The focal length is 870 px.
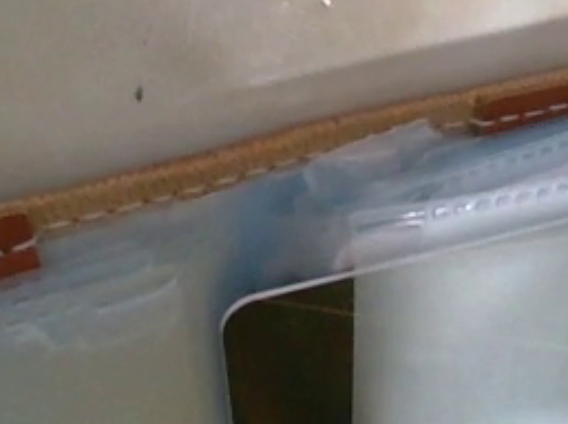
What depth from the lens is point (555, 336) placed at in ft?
0.305

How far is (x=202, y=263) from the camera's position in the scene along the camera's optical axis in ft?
0.254

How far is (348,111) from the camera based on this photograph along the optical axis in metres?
0.082

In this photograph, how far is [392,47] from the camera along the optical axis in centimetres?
8.1

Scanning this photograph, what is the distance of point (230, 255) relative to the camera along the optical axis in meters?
0.078

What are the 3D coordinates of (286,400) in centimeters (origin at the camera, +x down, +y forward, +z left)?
(1.8, 8.3, 0.0)

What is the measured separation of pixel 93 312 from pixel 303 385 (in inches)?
0.83

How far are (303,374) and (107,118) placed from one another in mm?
30

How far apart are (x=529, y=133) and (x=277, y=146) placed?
2.5 cm

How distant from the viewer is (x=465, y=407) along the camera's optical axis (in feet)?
0.307

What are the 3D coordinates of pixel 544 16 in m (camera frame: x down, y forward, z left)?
(-0.020, 0.087, -0.026)

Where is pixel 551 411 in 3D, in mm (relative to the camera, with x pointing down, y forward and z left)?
(23, 99, -31)

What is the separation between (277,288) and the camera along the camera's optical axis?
7.7cm

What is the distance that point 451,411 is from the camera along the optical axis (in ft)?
0.305

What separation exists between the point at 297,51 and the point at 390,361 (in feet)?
0.103

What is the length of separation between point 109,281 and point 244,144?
0.055 feet

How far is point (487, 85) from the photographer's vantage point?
8.7 cm
